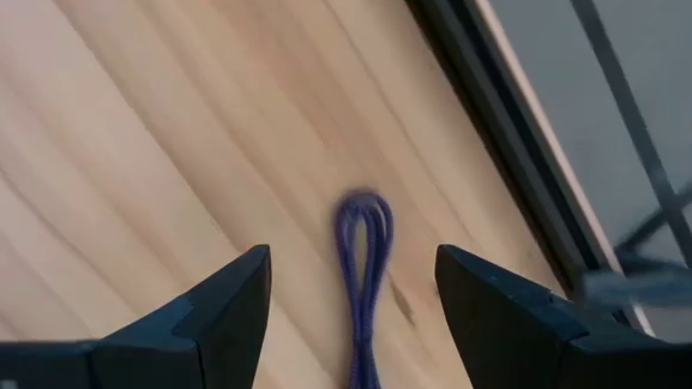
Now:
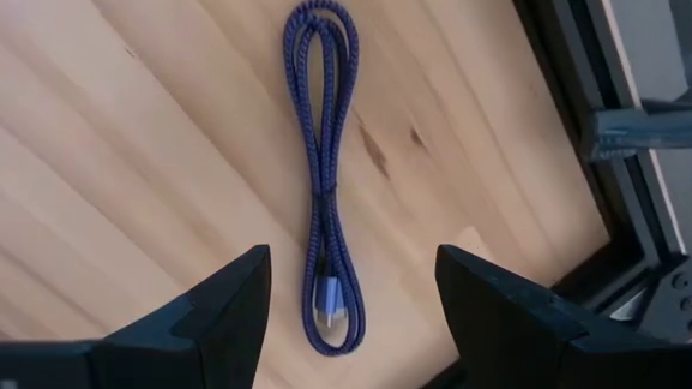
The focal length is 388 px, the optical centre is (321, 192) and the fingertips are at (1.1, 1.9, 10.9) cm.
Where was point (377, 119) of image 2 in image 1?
[405, 277]
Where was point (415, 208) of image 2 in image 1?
[438, 353]
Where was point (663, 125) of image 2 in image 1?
[639, 284]
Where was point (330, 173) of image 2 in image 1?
[368, 324]
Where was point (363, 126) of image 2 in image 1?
[395, 284]
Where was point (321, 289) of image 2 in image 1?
out of view
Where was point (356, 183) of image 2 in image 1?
[388, 332]
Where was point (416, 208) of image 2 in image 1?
[439, 353]
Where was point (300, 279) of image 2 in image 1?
out of view
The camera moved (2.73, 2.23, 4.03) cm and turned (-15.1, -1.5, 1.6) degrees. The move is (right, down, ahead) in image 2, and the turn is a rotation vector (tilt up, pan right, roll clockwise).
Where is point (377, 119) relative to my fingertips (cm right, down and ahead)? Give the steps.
Match in image 1: (405, 277)
Lens distortion: small
Corrected for the turn = (405, 277) rotated by (15.1, 1.5, -1.6) degrees = (415, 171)
Disparity in y = 171 - 119 = 52 px
Pixels from centre = 171 - 192 = -21 px
Depth = (focal length * move down - pixels from centre * move ahead) / disparity = (388 * 2.23 - (-21) * 4.03) / 52 = (865.24 - (-84.63)) / 52 = 949.87 / 52 = 18.3 cm
Right of the camera = (x - centre x) * depth / focal length = (377 - 321) * 18.3 / 388 = 2.6 cm
Down from the camera = (y - centre y) * depth / focal length = (119 - 192) * 18.3 / 388 = -3.4 cm
Offset = (right, down, depth) - fingertips = (2.6, -3.4, 18.3) - (1.1, 1.9, 10.9) = (1.5, -5.3, 7.4) cm
If I closed now, would that point be between the fingertips? no
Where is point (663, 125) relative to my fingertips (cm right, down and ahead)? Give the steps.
Match in image 1: (639, 284)
Lens distortion: small
Corrected for the turn = (639, 284) rotated by (15.1, 1.5, -1.6) degrees = (649, 172)
Disparity in y = 172 - 125 = 47 px
Pixels from centre = 172 - 192 = -20 px
Depth = (focal length * move down - pixels from centre * move ahead) / disparity = (388 * 2.23 - (-20) * 4.03) / 47 = (865.24 - (-80.6)) / 47 = 945.84 / 47 = 20.1 cm
Right of the camera: about 18.0 cm
Down from the camera: about -3.5 cm
Offset = (right, down, depth) - fingertips = (18.0, -3.5, 20.1) - (1.1, 1.9, 10.9) = (16.9, -5.4, 9.2) cm
If I closed now, would that point be between the fingertips? no
